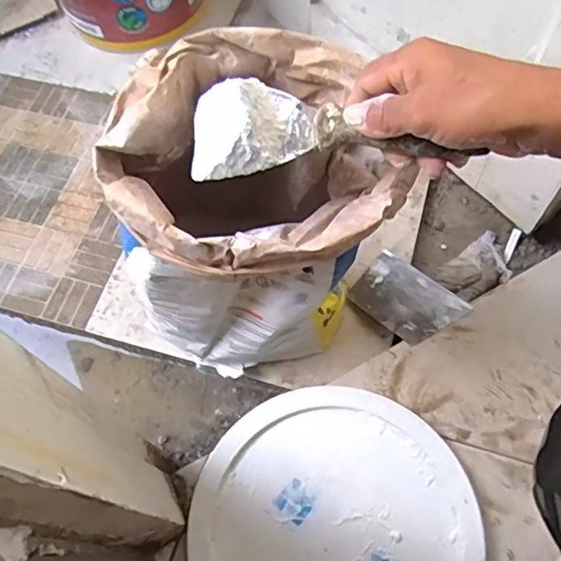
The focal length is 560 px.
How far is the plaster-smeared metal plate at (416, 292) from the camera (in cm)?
73.3
